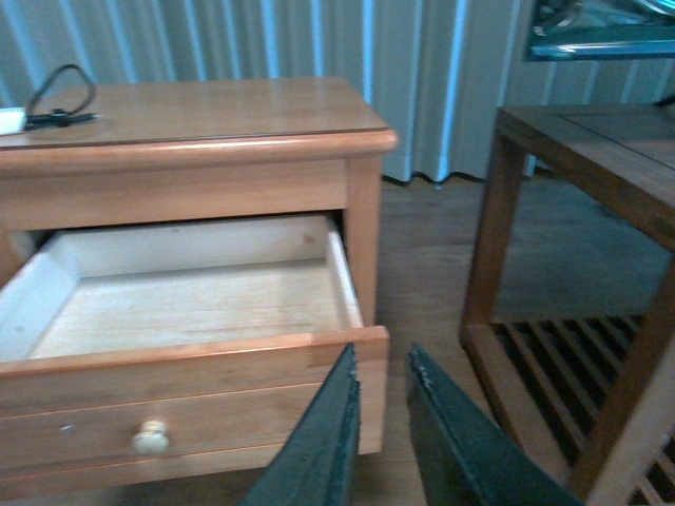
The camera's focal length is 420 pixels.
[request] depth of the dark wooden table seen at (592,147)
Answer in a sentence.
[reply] In camera coordinates, the dark wooden table seen at (592,147) has a depth of 47.0 centimetres.
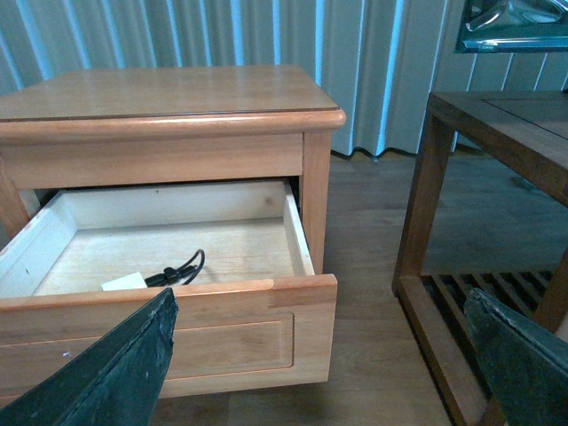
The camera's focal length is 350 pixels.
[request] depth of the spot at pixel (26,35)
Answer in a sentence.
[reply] In camera coordinates, the spot at pixel (26,35) has a depth of 121.5 centimetres.
